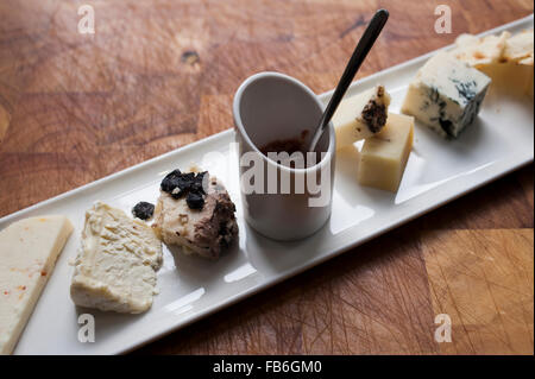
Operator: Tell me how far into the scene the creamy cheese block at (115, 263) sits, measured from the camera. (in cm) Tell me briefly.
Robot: The depth of the creamy cheese block at (115, 263) is 34.6cm.
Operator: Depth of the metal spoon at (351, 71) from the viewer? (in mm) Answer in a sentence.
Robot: Seen from the camera, the metal spoon at (351, 71) lies at a depth of 323mm.
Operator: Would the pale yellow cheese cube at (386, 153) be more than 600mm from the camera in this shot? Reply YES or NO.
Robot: NO.
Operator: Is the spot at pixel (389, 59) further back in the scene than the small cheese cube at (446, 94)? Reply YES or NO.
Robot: YES.
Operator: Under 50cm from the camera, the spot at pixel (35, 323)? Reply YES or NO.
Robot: YES.
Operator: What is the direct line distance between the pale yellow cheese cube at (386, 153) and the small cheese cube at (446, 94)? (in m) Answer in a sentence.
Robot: A string stretched from the pale yellow cheese cube at (386, 153) to the small cheese cube at (446, 94) would measure 0.056m.
